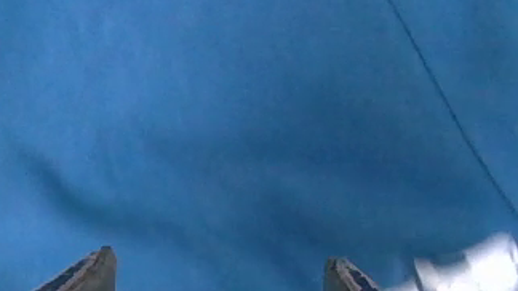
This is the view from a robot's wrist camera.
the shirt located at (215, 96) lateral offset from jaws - Left by 5 mm
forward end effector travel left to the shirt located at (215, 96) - 83 mm
